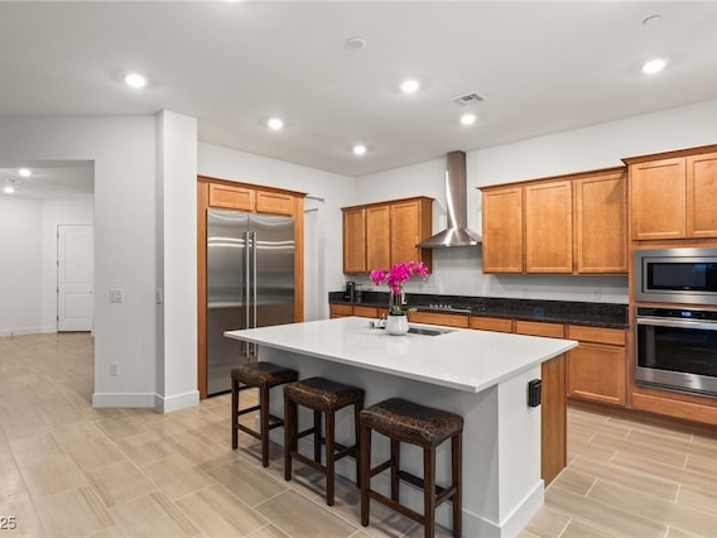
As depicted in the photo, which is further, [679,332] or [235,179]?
[235,179]

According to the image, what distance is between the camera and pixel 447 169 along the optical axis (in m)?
5.25

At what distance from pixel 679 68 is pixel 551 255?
187 cm

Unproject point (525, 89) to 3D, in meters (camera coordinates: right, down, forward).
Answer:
(1.36, -1.47, 3.39)

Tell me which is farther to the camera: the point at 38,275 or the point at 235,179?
the point at 38,275

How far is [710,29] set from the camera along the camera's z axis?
2589 mm

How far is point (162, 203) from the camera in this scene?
382 cm

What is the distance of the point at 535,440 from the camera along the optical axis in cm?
229

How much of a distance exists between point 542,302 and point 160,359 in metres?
4.02

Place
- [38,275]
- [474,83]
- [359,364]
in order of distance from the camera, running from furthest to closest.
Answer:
[38,275], [474,83], [359,364]

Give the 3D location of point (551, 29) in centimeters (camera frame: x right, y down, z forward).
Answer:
(118, -147, 256)

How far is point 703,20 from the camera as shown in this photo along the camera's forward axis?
250 cm

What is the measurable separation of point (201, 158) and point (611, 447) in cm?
481

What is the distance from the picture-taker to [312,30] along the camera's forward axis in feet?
8.33

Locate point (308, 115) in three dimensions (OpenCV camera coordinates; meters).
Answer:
(-0.48, -1.47, 3.94)

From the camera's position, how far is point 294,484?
2.52 metres

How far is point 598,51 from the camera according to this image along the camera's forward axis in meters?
2.81

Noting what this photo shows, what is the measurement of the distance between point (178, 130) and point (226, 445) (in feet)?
9.35

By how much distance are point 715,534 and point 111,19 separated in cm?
428

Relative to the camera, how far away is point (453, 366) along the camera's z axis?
1.98 m

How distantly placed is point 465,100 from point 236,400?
3.10 metres

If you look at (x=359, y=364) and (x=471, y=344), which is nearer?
(x=359, y=364)

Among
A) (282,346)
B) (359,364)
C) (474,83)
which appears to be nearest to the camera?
(359,364)
